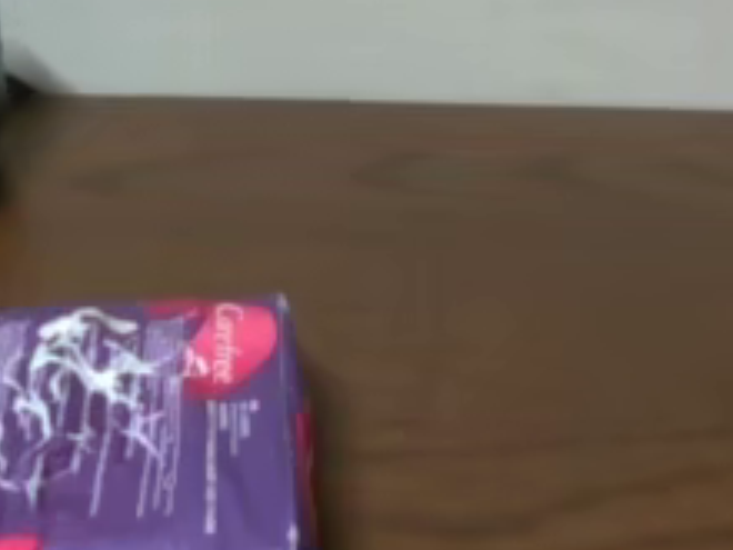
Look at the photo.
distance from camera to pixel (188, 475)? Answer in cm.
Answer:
26.8
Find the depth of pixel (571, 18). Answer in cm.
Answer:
57.8
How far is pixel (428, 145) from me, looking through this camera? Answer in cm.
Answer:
56.1
